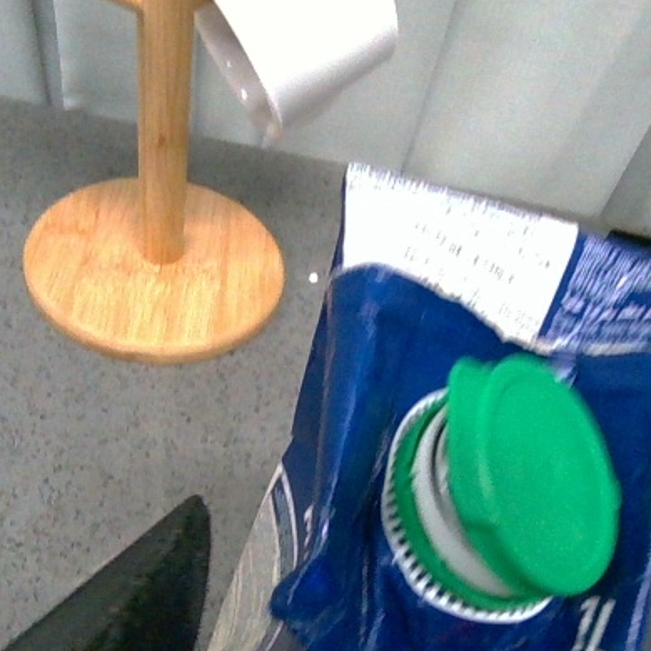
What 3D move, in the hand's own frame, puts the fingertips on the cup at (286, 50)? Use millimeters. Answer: 46mm left; 57mm up; 207mm forward
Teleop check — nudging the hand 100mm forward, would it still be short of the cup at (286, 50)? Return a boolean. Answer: true
